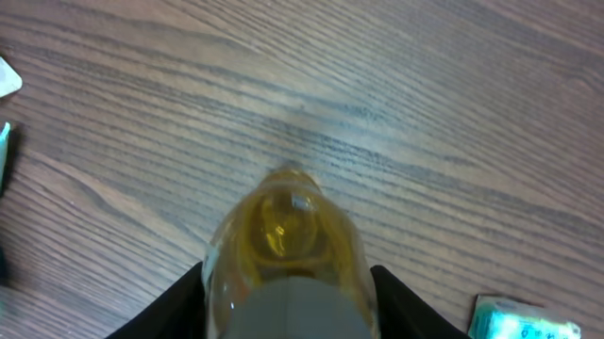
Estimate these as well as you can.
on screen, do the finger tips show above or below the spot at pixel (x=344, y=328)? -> Above.
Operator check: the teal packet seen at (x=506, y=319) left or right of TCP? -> Right.
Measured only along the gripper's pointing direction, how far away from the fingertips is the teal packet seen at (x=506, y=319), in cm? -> 5.4 centimeters.
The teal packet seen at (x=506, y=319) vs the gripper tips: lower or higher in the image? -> Lower.
